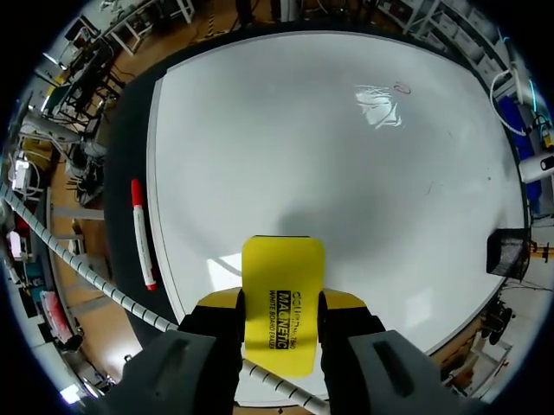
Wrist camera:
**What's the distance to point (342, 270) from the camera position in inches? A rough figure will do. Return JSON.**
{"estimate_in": 7}

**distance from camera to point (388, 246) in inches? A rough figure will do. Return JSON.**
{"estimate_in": 7}

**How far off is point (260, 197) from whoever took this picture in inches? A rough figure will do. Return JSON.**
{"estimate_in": 7}

